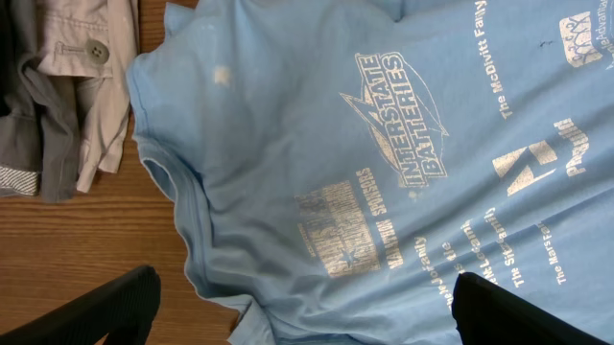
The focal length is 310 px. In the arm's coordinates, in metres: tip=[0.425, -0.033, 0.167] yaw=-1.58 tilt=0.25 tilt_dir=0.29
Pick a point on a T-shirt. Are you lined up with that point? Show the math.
T-shirt: at (374, 135)
Going straight down, the gripper lands at: (322, 168)
Gap right in the picture ~ 0.042 m
Gap up in the picture ~ 0.028 m
Picture right, in the arm's axes = (cos(yaw), sin(yaw)) = (cos(-1.58), sin(-1.58)) = (-0.009, -1.000)
Picture up, in the arm's axes = (-sin(yaw), cos(yaw)) = (1.000, -0.009)
Move = gap right * picture right + gap up * picture up = 0.042 * (-0.009, -1.000) + 0.028 * (1.000, -0.009) = (0.028, -0.042) m
Goal = tip + move = (0.425, -0.033) + (0.028, -0.042) = (0.453, -0.075) m
Distance to move = sqrt(0.028**2 + (-0.042)**2) = 0.050 m
Lined up (within 0.02 m)? 0.050 >= 0.02, so no
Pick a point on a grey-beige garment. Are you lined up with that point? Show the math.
Grey-beige garment: at (59, 124)
Going straight down, the gripper lands at: (322, 168)
Gap right in the picture ~ -0.195 m
Gap up in the picture ~ 0.037 m
Picture right, in the arm's axes = (cos(yaw), sin(yaw)) = (cos(-1.58), sin(-1.58)) = (-0.009, -1.000)
Picture up, in the arm's axes = (-sin(yaw), cos(yaw)) = (1.000, -0.009)
Move = gap right * picture right + gap up * picture up = -0.195 * (-0.009, -1.000) + 0.037 * (1.000, -0.009) = (0.039, 0.195) m
Goal = tip + move = (0.425, -0.033) + (0.039, 0.195) = (0.464, 0.162) m
Distance to move = sqrt(0.039**2 + 0.195**2) = 0.199 m
Lined up (within 0.02 m)? 0.199 >= 0.02, so no
